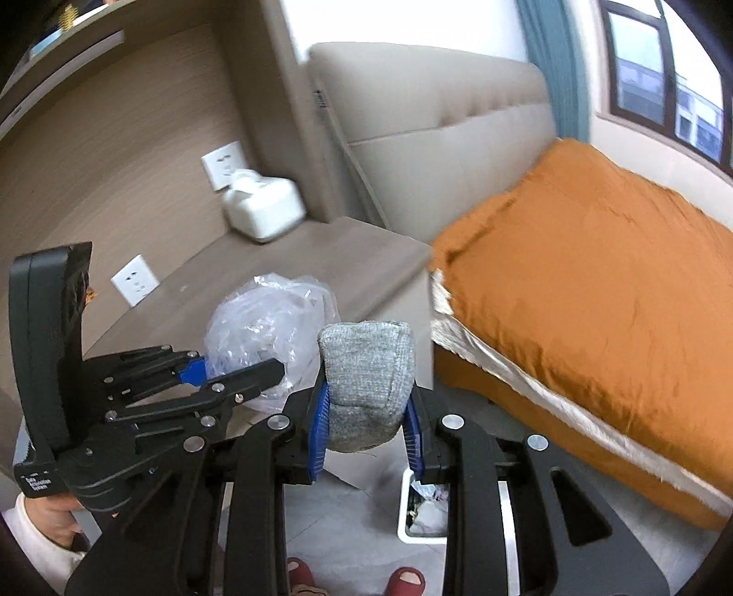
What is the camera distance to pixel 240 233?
21.22 inches

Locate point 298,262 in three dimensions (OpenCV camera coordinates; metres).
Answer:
(-0.101, -0.057, 0.411)

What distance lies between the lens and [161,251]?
0.471 metres

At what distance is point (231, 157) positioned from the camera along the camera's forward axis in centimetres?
48.9

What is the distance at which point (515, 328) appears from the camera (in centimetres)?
56.5

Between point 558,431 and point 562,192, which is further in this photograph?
point 562,192

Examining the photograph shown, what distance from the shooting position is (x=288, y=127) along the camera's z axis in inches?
14.80

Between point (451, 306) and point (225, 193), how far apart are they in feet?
1.908

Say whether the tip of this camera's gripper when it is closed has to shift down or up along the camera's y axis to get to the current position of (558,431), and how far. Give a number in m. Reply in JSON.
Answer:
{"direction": "down", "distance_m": 0.328}

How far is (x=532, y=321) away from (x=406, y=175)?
0.446 m

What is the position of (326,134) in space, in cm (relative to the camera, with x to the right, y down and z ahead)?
(-9.5, -40.5, 59.3)

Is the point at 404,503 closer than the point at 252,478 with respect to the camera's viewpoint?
No

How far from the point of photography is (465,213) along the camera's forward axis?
2.520ft

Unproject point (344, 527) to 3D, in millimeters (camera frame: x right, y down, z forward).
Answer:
(-69, 753, 713)

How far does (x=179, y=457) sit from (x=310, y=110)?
1.469ft

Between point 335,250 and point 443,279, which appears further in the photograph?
point 443,279

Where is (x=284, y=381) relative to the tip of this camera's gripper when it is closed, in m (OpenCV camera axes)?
(-0.044, 0.007, 0.013)

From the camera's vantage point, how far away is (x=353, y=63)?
1.436 feet

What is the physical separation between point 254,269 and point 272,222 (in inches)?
3.73

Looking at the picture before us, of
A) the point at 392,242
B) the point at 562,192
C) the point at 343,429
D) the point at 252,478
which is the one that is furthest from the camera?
the point at 562,192

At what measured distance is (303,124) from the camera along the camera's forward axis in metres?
0.359

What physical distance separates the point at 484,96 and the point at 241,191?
2.829 ft

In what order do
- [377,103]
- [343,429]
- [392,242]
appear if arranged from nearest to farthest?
[343,429]
[392,242]
[377,103]

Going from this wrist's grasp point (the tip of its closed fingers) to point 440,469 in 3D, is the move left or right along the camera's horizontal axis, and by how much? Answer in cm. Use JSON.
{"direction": "right", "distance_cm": 1.8}

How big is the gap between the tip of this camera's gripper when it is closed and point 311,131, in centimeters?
39.3

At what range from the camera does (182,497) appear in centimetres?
4.1

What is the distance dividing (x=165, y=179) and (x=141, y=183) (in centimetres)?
5.3
